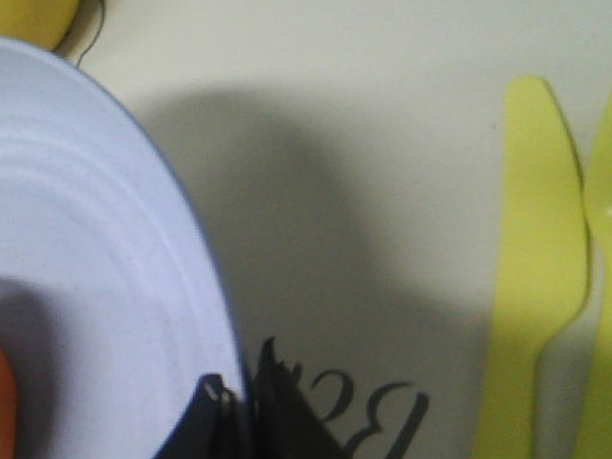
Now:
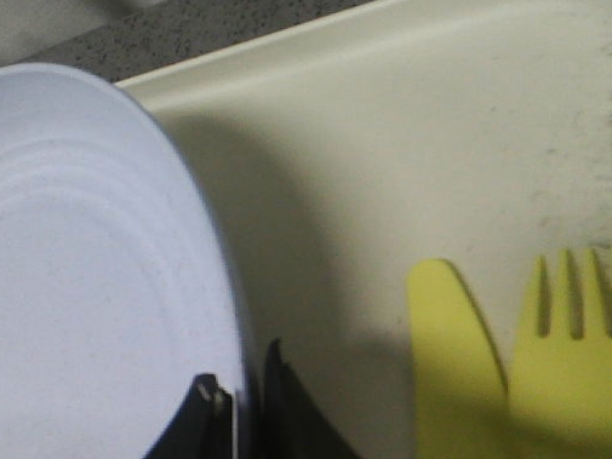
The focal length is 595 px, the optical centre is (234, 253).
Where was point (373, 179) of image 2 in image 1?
[478, 7]
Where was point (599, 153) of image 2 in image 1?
out of view
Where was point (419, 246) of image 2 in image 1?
[517, 65]
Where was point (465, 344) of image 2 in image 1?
[552, 141]
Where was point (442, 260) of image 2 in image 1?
[537, 77]
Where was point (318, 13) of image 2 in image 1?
out of view
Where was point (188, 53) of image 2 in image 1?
out of view
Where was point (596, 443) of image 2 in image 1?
out of view
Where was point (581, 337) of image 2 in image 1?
out of view
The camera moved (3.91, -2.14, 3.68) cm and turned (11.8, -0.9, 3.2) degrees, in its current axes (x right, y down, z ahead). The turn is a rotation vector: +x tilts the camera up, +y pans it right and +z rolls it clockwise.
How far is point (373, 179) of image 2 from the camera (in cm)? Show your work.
Match in image 1: (478, 7)
Lens distortion: small
With the camera's turn undone = (478, 7) rotated by (-11.8, 0.9, -3.2) degrees = (463, 127)
Disparity in x = 463 − 373 = 90 px
Pixels from centre = 463 − 234 = 229 px
Depth = (focal length × move right − pixels from centre × move ahead) / disparity = (595 × 3.91 − 229 × 3.68) / 90 = (2326.45 − 842.72) / 90 = 1483.73 / 90 = 16.5 cm
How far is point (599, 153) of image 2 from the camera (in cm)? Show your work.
Match in image 1: out of view, so can't triangulate
Depth ≈ 13.9 cm
